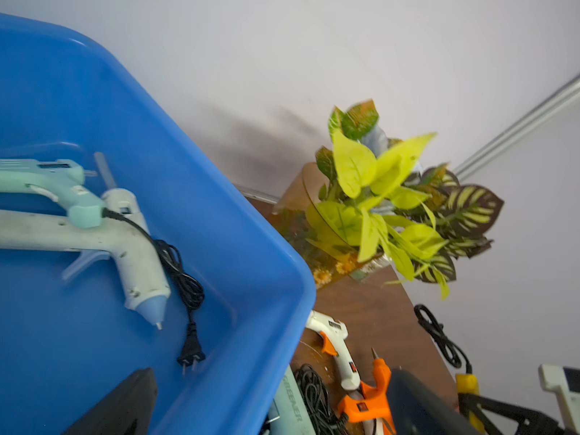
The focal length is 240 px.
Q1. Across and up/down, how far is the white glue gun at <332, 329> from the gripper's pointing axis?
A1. To center the white glue gun at <332, 329> on the tool axis, the gripper moves 109 mm to the right and 224 mm down.

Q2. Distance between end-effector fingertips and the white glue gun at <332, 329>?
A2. From the end effector fingertips to the white glue gun at <332, 329> it is 340 mm.

